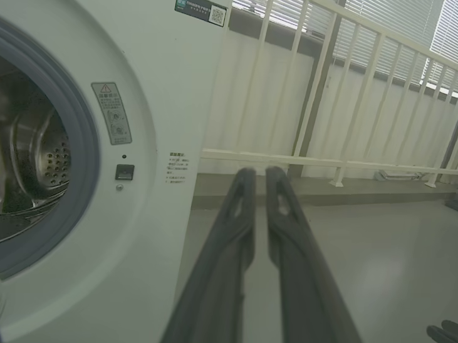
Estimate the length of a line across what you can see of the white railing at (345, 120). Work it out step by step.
True size ≈ 97.0 cm
Opposite edges: (333, 183), (367, 18)
Size in pixels = √((367 - 333)² + (183 - 18)²) = 168 px
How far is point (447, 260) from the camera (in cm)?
141.2
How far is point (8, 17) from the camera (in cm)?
30.5
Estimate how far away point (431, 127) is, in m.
2.247
